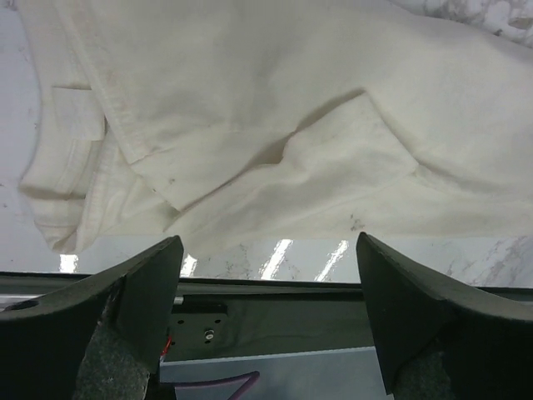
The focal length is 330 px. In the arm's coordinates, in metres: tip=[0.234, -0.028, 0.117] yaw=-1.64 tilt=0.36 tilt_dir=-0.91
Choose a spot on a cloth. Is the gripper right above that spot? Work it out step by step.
Cloth: pixel (276, 118)
Going straight down, the gripper lands at: (226, 139)
Offset right in the picture ~ 0.037 m
Offset up in the picture ~ 0.012 m
Picture right, in the arm's axes = (cos(yaw), sin(yaw)) = (cos(-1.64), sin(-1.64)) = (-0.069, -0.998)
Picture up, in the arm's axes = (-sin(yaw), cos(yaw)) = (0.998, -0.069)
Move = offset right * picture right + offset up * picture up = 0.037 * (-0.069, -0.998) + 0.012 * (0.998, -0.069) = (0.009, -0.038) m
New position = tip + move = (0.234, -0.028) + (0.009, -0.038) = (0.243, -0.066) m
Length of the move = sqrt(0.009**2 + (-0.038)**2) = 0.039 m
Lined up (within 0.02 m)? 0.039 >= 0.02, so no
